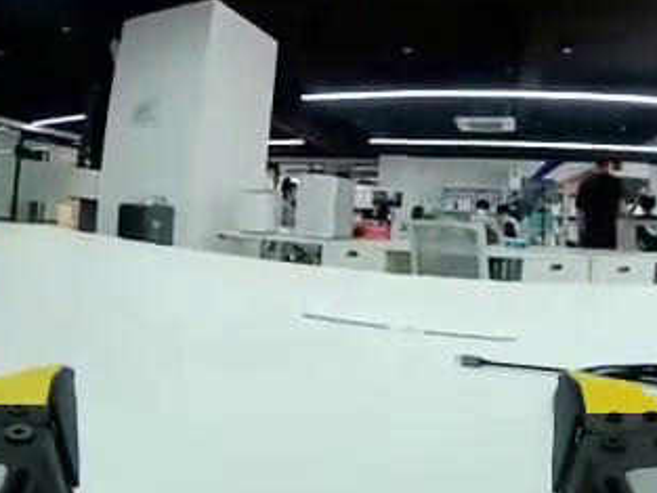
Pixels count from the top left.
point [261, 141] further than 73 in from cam Yes.
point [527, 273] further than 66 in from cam Yes.
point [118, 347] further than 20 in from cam No.
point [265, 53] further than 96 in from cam Yes.
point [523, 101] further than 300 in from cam No.
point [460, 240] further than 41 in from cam Yes.
